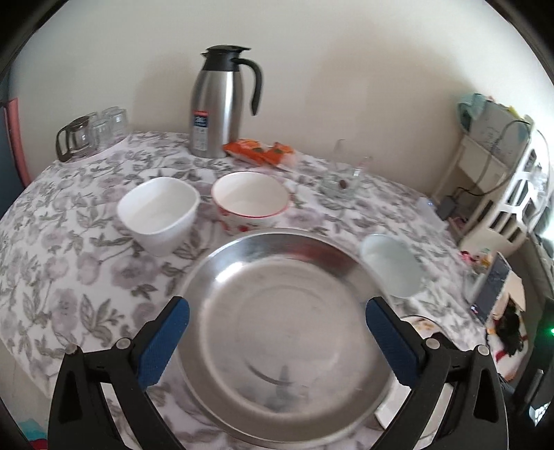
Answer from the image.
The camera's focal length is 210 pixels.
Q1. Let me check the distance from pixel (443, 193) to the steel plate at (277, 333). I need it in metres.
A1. My estimate is 0.780 m.

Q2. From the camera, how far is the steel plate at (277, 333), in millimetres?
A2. Roughly 203 mm from the viewpoint.

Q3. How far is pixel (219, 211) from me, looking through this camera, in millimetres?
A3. Roughly 274 mm from the viewpoint.

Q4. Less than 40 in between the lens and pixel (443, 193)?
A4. Yes.

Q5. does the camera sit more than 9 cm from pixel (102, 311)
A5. Yes.

